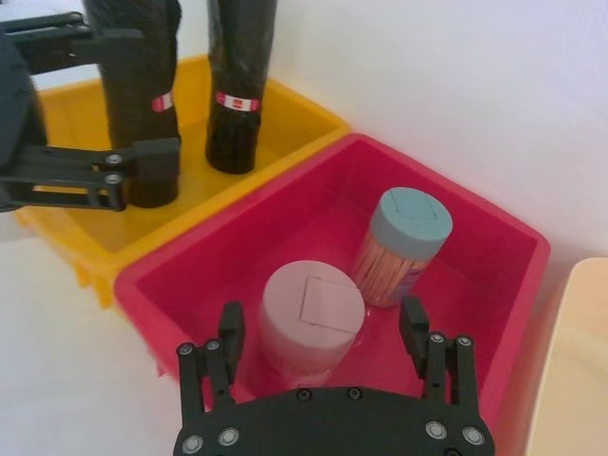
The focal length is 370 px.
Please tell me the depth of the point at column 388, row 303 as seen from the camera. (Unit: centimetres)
26.1
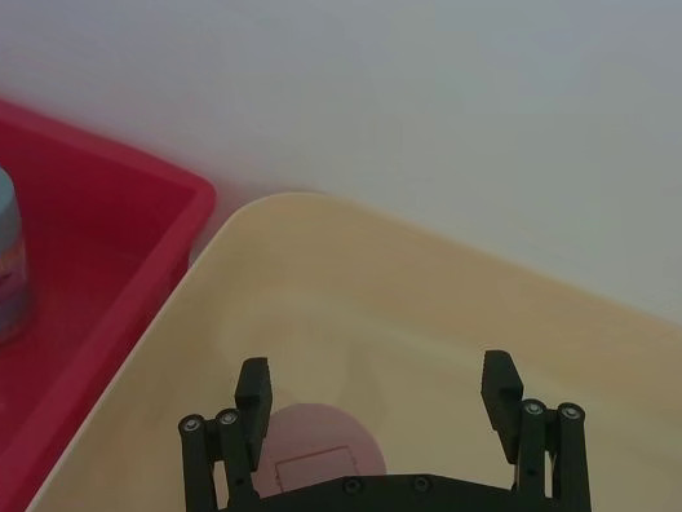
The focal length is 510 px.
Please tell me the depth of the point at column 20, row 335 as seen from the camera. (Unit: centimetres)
24.4
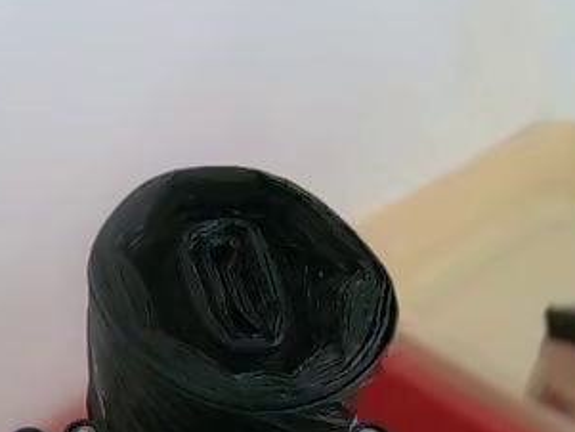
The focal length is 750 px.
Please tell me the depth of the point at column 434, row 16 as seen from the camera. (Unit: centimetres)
47.7
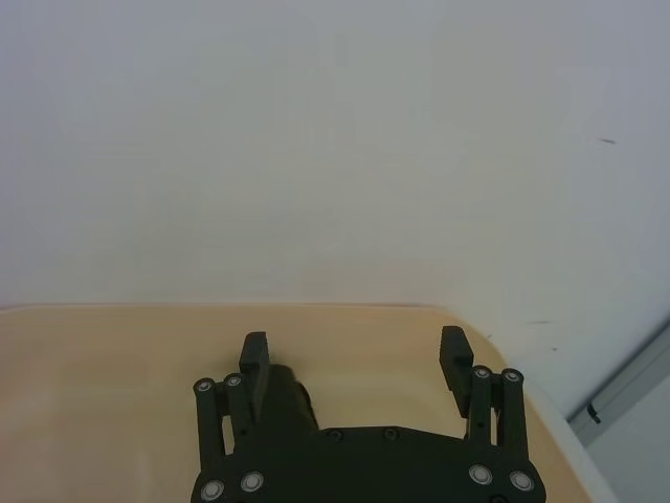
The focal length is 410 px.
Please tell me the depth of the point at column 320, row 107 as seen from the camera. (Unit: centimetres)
20.1
